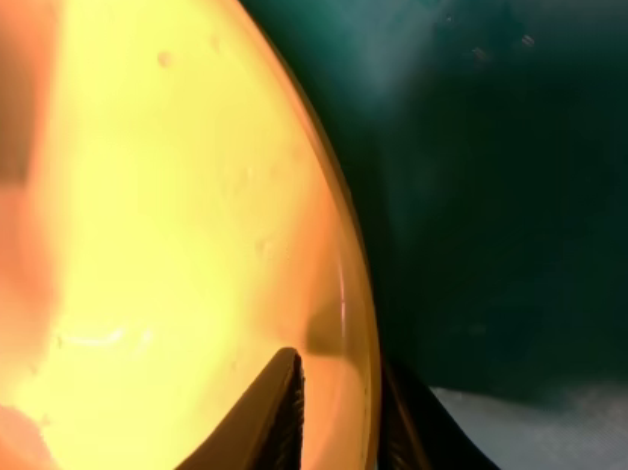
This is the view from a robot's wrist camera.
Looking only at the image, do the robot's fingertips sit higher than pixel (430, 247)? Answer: No.
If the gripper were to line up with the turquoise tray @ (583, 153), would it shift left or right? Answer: It's right for the turquoise tray @ (583, 153).
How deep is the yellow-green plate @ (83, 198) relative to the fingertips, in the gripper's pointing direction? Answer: Looks like 3.4 centimetres.
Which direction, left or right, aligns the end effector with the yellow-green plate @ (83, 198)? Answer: For the yellow-green plate @ (83, 198), it's left.
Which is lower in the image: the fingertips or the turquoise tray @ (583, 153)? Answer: In the image, the fingertips appear lower than the turquoise tray @ (583, 153).
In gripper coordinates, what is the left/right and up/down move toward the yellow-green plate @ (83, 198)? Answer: Move the gripper 6.1 centimetres to the left and 2.2 centimetres up.
